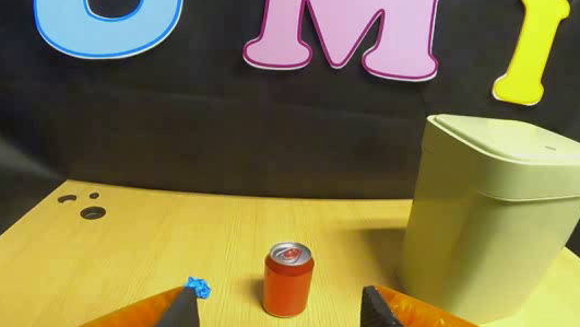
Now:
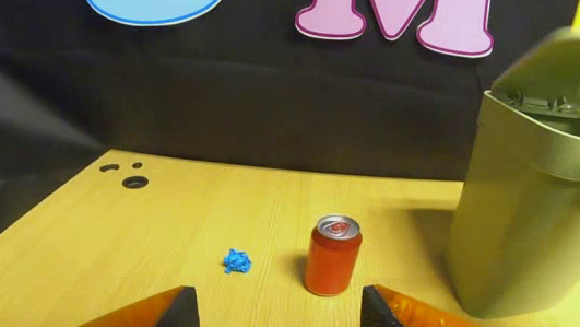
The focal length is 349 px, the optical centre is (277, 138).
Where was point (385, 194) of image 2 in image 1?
[337, 215]
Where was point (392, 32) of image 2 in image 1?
[338, 60]
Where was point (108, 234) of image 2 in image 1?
[71, 265]
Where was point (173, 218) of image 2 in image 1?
[131, 247]
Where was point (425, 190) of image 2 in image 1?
[376, 210]
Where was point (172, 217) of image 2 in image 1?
[131, 245]
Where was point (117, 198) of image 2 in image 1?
[76, 228]
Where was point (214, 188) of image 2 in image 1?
[170, 216]
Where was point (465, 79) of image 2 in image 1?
[411, 102]
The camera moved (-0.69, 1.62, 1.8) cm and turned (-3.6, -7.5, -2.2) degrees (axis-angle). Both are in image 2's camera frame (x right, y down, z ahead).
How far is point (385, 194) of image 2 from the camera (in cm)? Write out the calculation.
Match in image 1: (337, 215)
Lens distortion: too large to triangulate
Depth by eye ≈ 68.4 cm
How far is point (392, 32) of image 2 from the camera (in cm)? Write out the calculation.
Match in image 1: (338, 60)
Lens distortion: too large to triangulate
Depth by eye ≈ 55.1 cm
